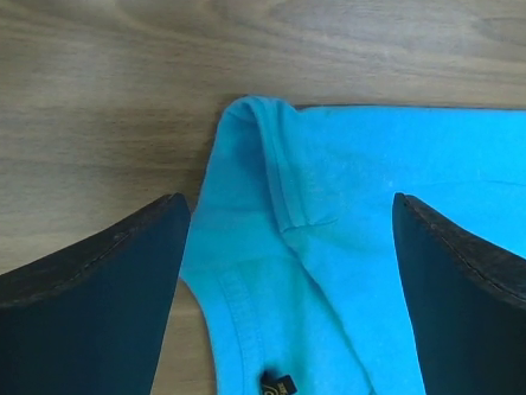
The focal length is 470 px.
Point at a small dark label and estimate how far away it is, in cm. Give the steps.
Location: (276, 389)
Edges: (262, 391), (293, 383)
Span in the image = √((293 − 262)² + (391 − 383)²) = 32 px
Real span ≈ 1.5 cm
Distance = focal length × real span ÷ span in the image = 470 × 1.5 ÷ 32 = 22.0 cm
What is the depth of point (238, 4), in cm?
18.0
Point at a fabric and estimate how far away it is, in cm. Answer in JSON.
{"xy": [289, 261], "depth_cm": 20.8}
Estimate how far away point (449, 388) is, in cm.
9.7
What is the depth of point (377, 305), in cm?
22.6
